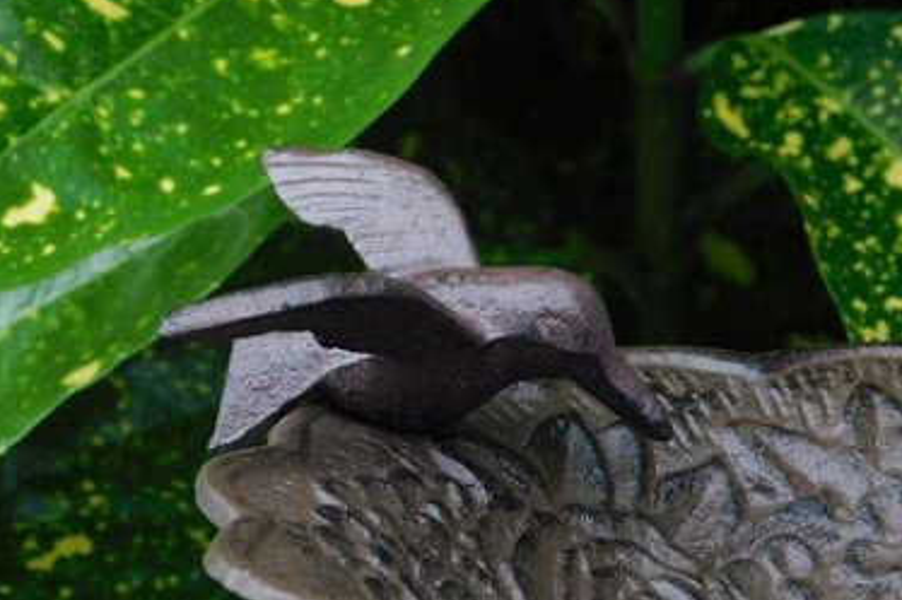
What's the camera's distance to the surface at <416, 314>? Roughly is fine.
Answer:
493 mm
Depth of the bird figurine from the viewer? Roughly is fine.
Answer:
491 mm
How far from the camera would you say the surface at <206, 172> is? Roughly is fine.
Answer:
590 mm
Could you work out the distance between the surface at <416, 314> and the bird figurine at pixel <403, 314>? Roughly is fine.
Answer:
3 mm
If I'm looking through this camera, how far away is the surface at <893, 418>? Roughly is fine.
Answer:
561 mm
